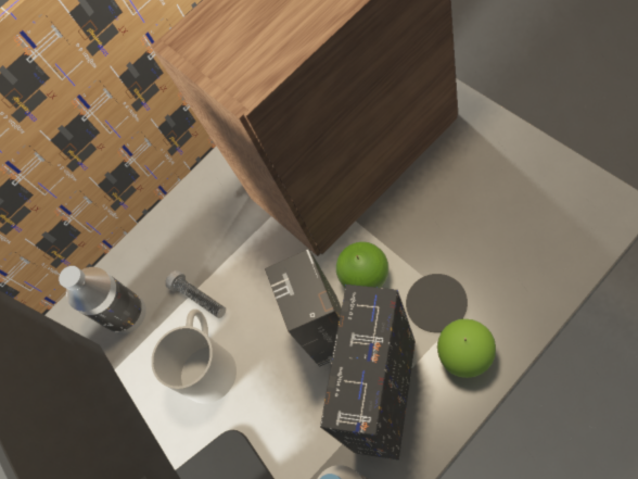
From the camera's viewpoint, the closer of pixel (480, 348) and the mug at pixel (191, 360) is pixel (480, 348).
The distance from the mug at pixel (191, 360) to the box at pixel (370, 373) is 14.6 inches.
The depth of pixel (311, 67) is 30.1 inches.
In this photo, of pixel (368, 470) and the box at pixel (370, 373), the one closer to the camera is the box at pixel (370, 373).
Between pixel (447, 126) and pixel (113, 394), the greater distance from the camera belongs to pixel (447, 126).
Weighing pixel (587, 53) against pixel (183, 465) for camera distance, the nearer is pixel (183, 465).
